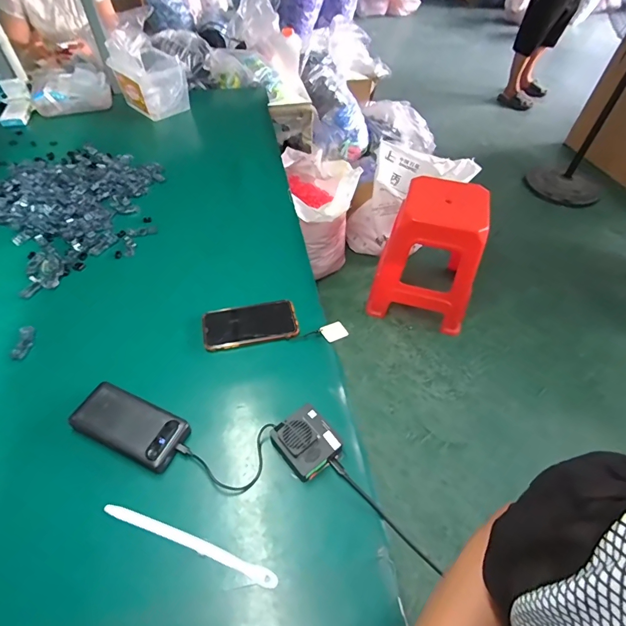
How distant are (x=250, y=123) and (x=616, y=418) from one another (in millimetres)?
1690

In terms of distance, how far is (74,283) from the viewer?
2.348ft

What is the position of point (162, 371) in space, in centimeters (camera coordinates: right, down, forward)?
(-23.8, 9.3, 60.5)

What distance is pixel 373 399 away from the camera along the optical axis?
1399 mm

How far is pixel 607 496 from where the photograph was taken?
0.193 m

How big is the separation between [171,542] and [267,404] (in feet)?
0.682

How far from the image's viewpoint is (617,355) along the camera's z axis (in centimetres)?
155.9

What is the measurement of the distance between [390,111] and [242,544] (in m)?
2.143

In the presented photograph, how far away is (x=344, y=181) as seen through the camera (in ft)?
4.737

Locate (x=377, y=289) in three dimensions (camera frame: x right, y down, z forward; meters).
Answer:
(0.263, -0.095, 1.564)

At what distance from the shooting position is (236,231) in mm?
811

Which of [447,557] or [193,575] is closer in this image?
[193,575]

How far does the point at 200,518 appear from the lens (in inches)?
18.70

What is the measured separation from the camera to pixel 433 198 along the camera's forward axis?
137.1 cm

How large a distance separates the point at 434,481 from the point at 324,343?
2.832 ft

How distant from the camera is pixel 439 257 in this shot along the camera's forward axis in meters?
1.875

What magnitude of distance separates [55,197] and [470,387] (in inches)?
56.19

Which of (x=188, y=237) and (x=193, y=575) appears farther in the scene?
(x=188, y=237)

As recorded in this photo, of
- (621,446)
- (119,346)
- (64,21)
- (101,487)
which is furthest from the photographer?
(64,21)

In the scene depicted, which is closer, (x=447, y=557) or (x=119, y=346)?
(x=119, y=346)

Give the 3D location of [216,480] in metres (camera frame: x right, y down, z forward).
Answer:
(-0.127, 0.221, 0.504)

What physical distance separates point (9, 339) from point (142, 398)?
26.6 cm

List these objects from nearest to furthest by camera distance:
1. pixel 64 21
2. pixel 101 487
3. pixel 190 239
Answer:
1. pixel 101 487
2. pixel 190 239
3. pixel 64 21
